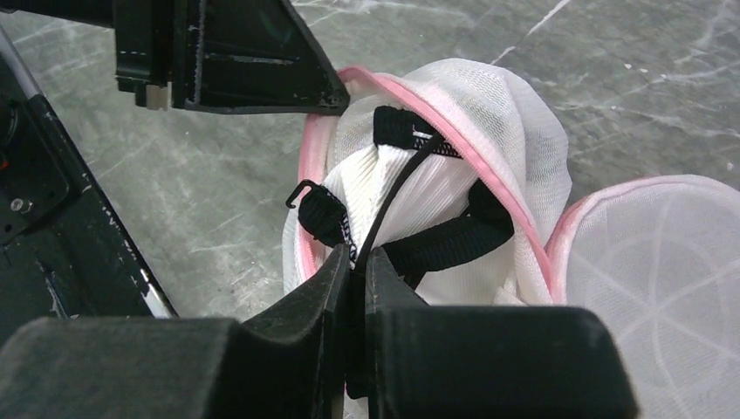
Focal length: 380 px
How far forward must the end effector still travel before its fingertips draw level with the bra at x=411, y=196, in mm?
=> 14 millimeters.
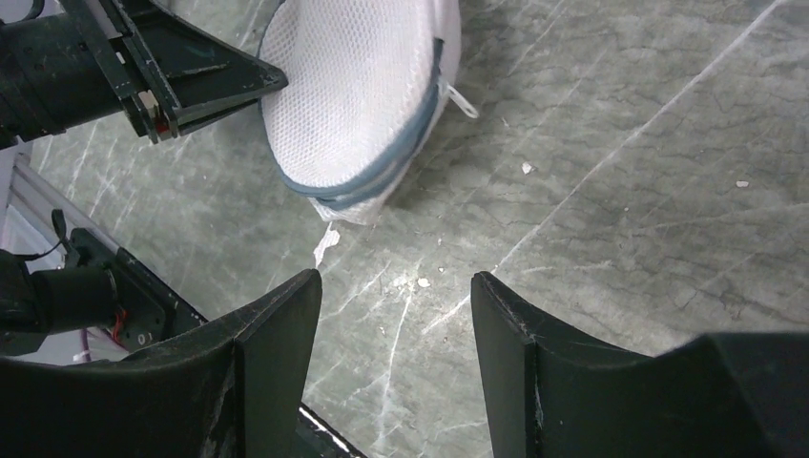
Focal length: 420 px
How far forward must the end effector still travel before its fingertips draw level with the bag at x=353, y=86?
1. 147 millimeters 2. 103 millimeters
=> 1
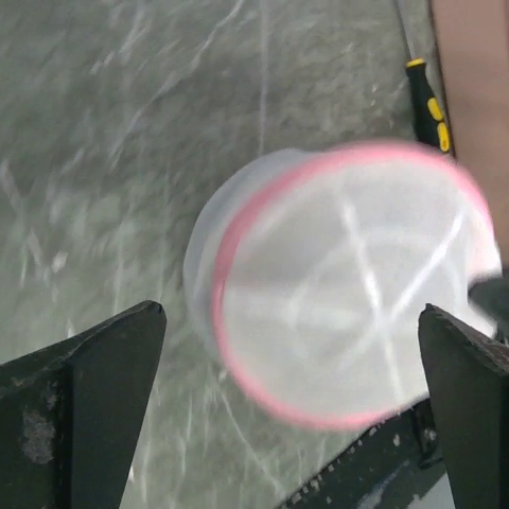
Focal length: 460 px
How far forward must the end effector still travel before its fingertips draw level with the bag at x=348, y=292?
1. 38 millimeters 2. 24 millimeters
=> 1
